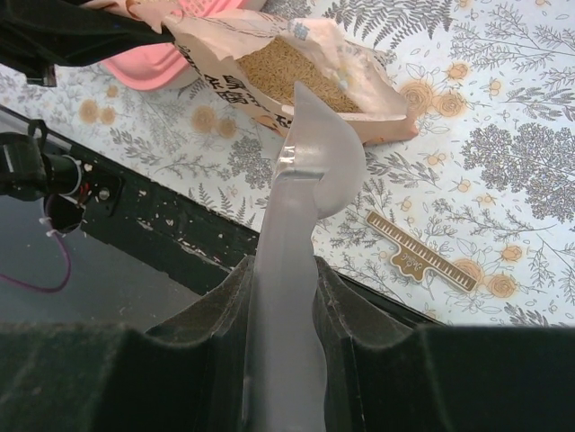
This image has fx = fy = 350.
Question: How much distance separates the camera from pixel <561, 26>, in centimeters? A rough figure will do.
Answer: Around 38 cm.

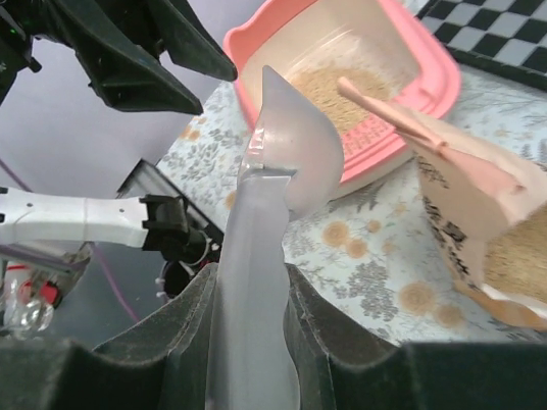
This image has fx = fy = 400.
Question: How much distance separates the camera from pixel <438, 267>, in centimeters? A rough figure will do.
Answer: Around 50 cm.

